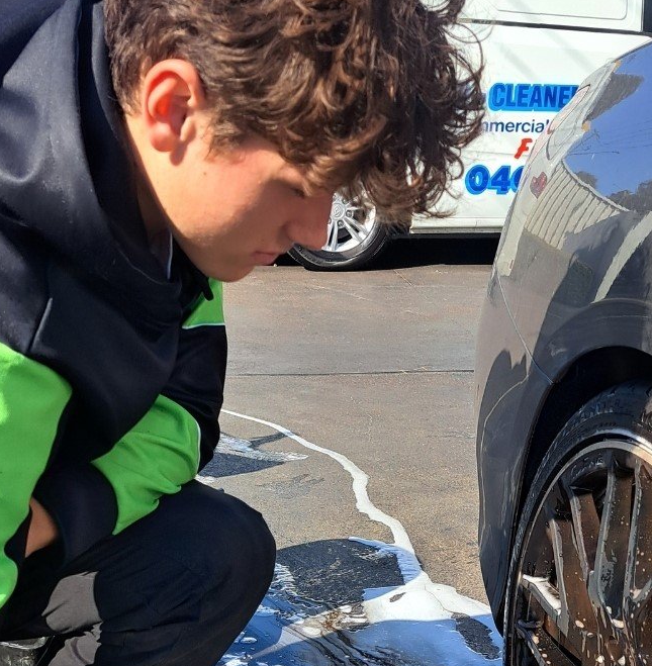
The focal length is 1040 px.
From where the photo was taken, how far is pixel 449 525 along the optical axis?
3.12 meters

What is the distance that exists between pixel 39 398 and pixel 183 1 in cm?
46

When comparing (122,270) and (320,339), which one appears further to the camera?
(320,339)

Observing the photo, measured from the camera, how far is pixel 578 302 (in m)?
1.51

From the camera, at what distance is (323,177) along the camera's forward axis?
1.18 meters

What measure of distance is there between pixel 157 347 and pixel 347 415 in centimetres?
282

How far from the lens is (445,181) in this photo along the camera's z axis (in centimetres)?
132

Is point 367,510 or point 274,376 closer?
point 367,510

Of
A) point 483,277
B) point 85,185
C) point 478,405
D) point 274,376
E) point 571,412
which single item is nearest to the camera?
point 85,185

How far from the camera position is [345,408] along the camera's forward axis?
167 inches

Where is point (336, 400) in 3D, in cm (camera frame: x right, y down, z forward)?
(4, 29, 435)

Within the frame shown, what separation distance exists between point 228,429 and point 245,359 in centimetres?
114

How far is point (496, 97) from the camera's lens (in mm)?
6693

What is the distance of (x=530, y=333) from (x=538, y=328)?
0.04 meters

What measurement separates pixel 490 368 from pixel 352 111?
0.91 meters

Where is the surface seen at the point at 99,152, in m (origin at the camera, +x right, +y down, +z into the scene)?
(-0.25, -0.20, 1.15)

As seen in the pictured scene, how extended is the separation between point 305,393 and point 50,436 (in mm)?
3264

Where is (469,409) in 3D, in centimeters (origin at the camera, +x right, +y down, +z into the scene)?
(59, 32, 428)

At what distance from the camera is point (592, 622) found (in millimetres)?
1473

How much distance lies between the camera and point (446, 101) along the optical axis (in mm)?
1258

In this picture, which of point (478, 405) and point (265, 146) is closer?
point (265, 146)

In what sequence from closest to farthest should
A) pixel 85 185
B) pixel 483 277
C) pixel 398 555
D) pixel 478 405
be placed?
pixel 85 185, pixel 478 405, pixel 398 555, pixel 483 277

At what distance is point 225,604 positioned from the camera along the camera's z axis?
5.85 feet
